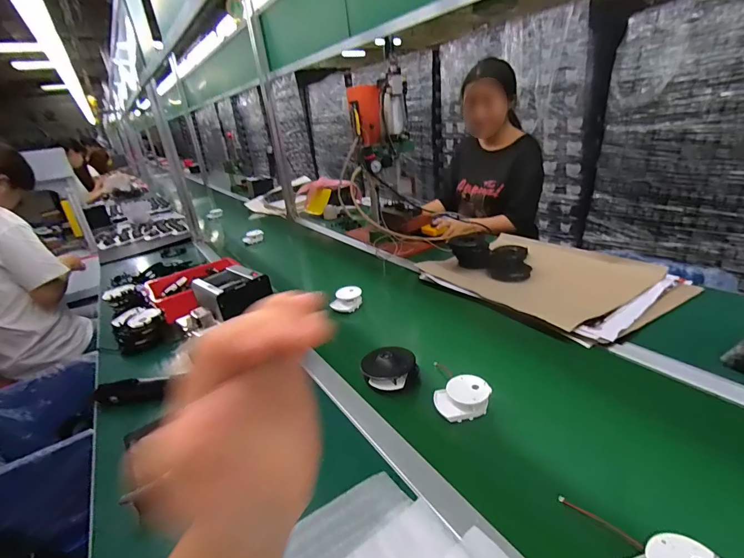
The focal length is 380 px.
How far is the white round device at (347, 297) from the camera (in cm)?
94.4
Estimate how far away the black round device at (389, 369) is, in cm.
67.0
